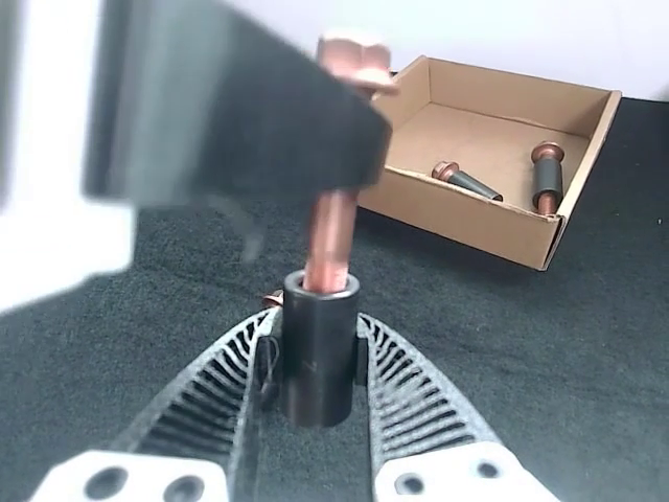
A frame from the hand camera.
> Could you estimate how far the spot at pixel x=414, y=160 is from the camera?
35.4 centimeters
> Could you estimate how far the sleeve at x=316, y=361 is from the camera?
11.6 centimeters
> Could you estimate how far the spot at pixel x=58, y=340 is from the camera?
27.7 centimeters
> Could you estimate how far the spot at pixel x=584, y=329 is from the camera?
24.0 centimeters
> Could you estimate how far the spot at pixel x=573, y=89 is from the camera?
34.1 centimeters
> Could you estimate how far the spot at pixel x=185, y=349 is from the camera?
26.0 centimeters
